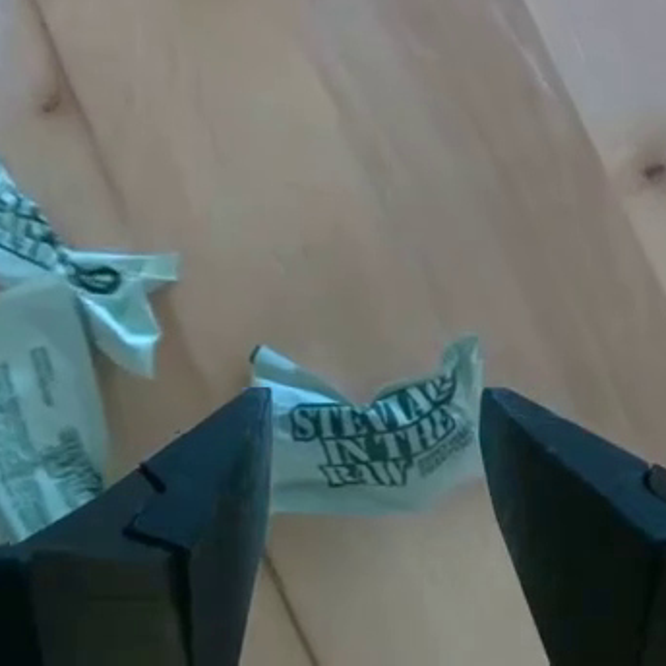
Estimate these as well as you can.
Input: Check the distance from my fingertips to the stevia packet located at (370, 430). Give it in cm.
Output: Estimated at 0.6 centimetres.
